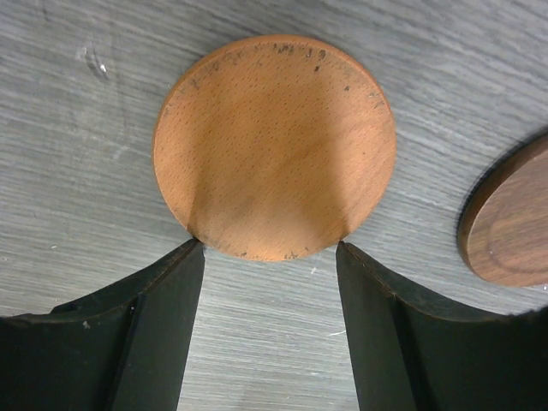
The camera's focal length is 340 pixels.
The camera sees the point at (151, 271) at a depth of 102 millimeters.
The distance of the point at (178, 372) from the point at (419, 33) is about 137 millimeters.
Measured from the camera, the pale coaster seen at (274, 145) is 113 millimeters away.
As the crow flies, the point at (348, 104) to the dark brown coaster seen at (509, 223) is 101 millimeters.
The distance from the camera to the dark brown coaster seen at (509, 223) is 150 millimeters.
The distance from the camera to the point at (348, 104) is 106 millimeters.
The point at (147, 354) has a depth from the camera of 85 millimeters.
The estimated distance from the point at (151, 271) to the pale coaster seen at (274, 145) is 56 millimeters.
